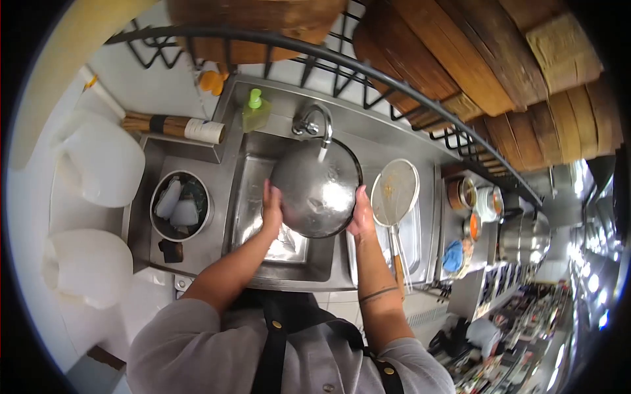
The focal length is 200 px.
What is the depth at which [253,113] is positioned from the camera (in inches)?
21.46

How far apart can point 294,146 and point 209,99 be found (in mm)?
305

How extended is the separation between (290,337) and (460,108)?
1.002 ft

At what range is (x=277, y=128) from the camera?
65.2 cm

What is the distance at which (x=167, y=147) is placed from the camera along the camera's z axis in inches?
19.46

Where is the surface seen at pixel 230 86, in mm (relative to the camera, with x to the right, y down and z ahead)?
(-245, -298, 460)

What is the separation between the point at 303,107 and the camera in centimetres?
60.0

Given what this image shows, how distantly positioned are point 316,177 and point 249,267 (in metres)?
0.268

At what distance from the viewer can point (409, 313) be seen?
1.775 meters

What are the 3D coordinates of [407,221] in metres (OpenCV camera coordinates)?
(0.370, 0.112, 0.790)

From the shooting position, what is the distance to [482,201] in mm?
862

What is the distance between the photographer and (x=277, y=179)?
55.8 cm

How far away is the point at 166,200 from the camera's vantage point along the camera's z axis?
0.407m

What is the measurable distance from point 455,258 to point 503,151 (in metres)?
0.814

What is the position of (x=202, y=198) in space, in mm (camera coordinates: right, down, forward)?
(-343, 12, 521)

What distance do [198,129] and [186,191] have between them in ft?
0.706

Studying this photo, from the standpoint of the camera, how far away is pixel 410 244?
0.774 meters

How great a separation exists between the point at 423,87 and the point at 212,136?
1.364 ft
